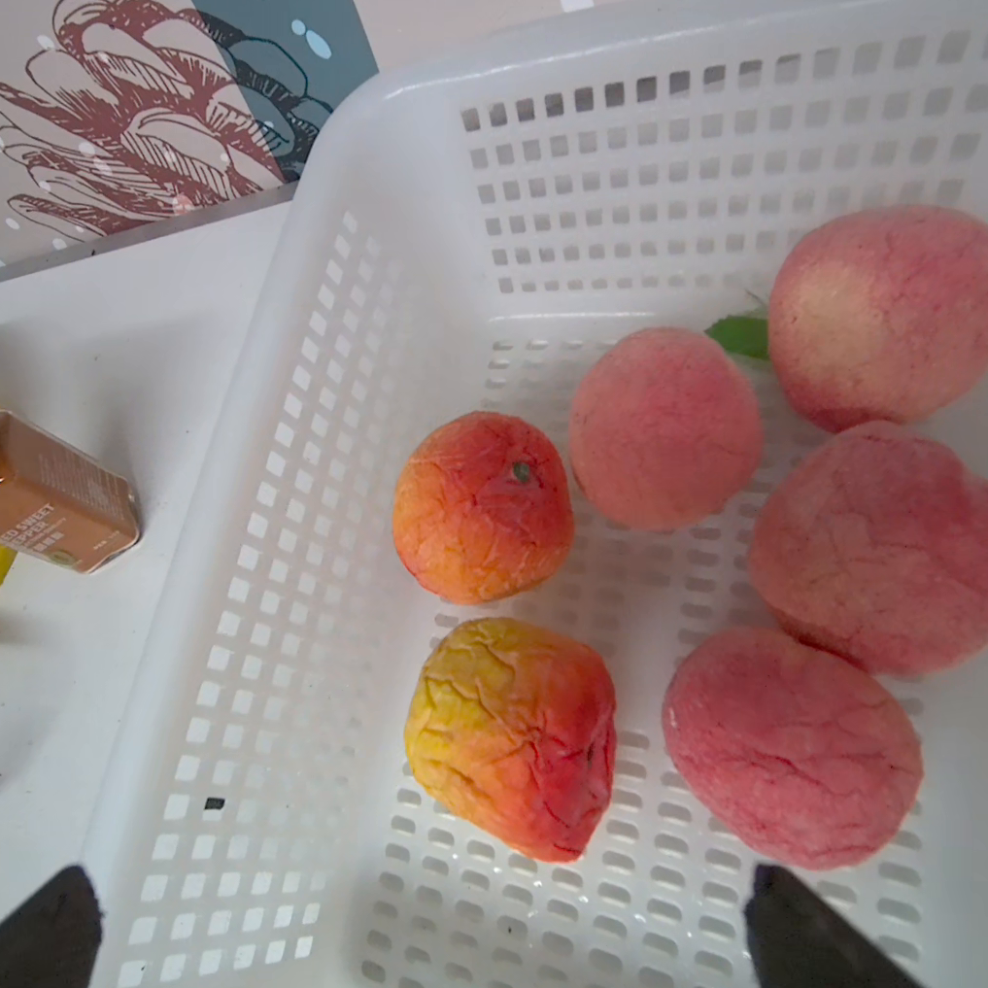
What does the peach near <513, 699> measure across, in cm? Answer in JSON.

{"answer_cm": 6.7}

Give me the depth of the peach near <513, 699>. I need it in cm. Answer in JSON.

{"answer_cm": 19.0}

